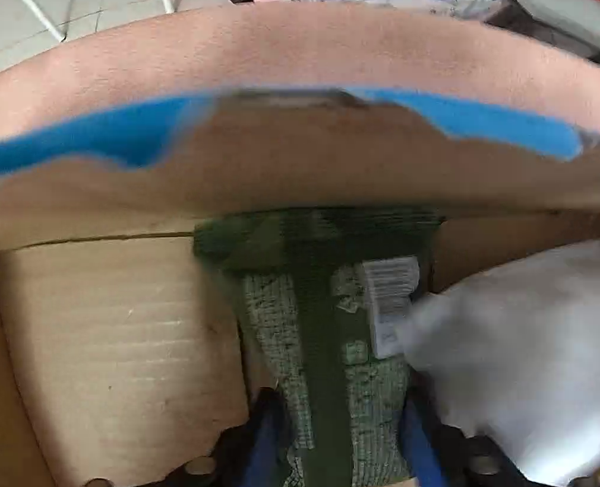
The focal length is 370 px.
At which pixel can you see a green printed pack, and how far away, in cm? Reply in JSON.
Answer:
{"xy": [330, 349], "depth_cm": 10.4}

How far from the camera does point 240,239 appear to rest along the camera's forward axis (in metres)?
0.11

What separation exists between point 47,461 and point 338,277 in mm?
158

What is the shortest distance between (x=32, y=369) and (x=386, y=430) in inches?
5.48

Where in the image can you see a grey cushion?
[568, 4]

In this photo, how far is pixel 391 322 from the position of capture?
0.11 meters

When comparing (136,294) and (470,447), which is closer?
(470,447)

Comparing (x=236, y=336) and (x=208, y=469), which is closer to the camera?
(x=208, y=469)

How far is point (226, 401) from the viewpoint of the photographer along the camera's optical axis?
124 millimetres

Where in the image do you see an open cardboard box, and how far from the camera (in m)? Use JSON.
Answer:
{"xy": [98, 325], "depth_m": 0.117}

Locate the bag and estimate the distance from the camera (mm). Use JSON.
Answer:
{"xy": [526, 359], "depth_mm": 90}

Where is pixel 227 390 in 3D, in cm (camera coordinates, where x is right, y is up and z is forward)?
(-2.7, -5.2, 12.4)

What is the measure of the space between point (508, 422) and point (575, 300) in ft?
0.15

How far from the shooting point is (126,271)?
117 millimetres

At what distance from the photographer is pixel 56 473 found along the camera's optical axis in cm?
11.8

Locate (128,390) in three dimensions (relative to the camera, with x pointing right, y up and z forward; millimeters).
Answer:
(-66, -52, 120)

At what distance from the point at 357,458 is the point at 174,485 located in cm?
6.4

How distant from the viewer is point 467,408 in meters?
0.09

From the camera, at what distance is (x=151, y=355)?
0.392 feet

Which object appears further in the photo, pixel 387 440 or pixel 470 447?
pixel 387 440

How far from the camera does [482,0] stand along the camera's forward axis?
0.50 metres
